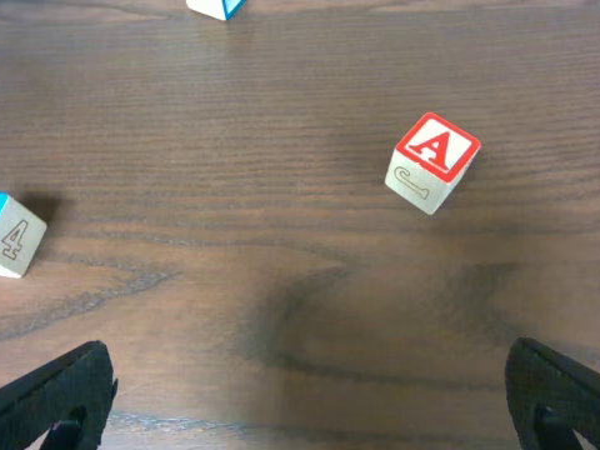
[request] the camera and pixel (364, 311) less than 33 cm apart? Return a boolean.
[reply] true
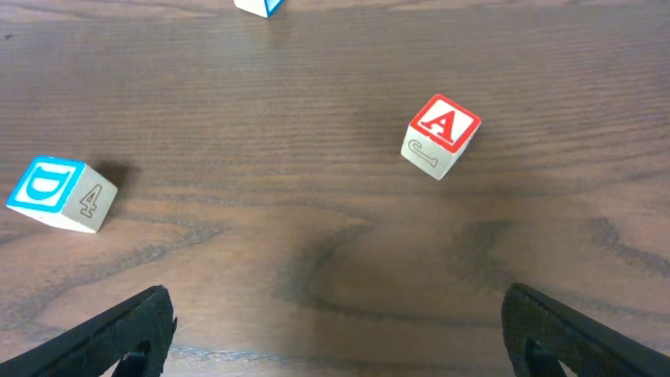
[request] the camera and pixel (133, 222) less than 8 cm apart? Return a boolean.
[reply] false
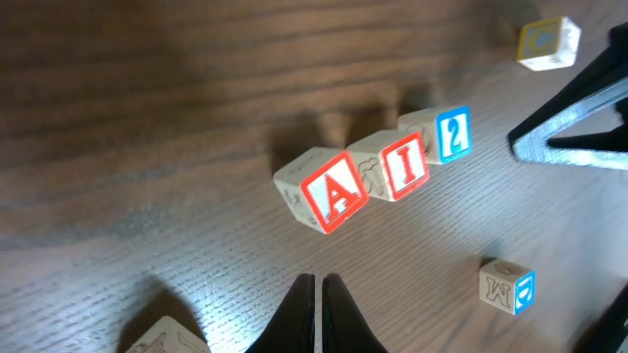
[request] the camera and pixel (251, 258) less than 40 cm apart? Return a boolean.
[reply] true
